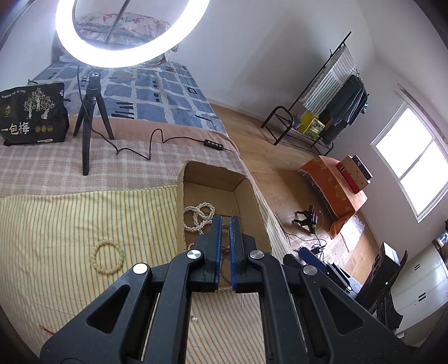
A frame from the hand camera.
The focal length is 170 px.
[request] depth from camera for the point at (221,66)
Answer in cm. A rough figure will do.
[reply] 142 cm.
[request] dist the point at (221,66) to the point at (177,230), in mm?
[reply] 1616 mm.
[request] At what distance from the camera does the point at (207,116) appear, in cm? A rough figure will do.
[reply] 75 cm.
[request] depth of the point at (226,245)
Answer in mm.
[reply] 297 mm.
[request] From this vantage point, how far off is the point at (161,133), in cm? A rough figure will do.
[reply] 47 cm.
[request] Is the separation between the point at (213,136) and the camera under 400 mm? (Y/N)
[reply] N.
